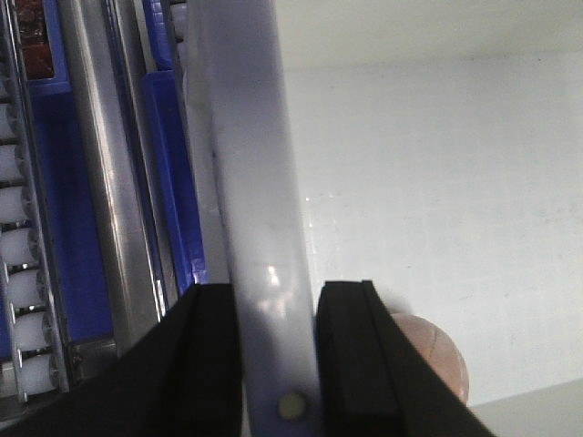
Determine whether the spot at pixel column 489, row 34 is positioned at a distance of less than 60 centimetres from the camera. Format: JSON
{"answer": true}
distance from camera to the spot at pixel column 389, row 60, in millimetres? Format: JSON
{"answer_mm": 310}
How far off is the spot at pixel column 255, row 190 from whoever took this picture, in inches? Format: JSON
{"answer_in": 3.2}
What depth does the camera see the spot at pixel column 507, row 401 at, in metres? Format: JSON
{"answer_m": 0.326}
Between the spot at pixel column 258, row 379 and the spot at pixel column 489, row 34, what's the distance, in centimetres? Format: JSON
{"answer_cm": 29.0}
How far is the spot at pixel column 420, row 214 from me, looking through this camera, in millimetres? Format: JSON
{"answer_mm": 332}
